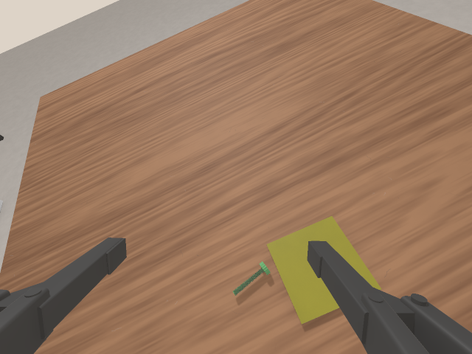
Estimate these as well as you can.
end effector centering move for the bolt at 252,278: right 29 millimeters and down 85 millimeters
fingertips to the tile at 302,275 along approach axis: 100 millimeters
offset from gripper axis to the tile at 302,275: right 81 millimeters and down 78 millimeters
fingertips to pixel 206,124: left 42 millimeters, up 94 millimeters and forward 305 millimeters
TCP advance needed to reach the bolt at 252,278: 106 millimeters
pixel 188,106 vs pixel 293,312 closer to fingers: pixel 293,312
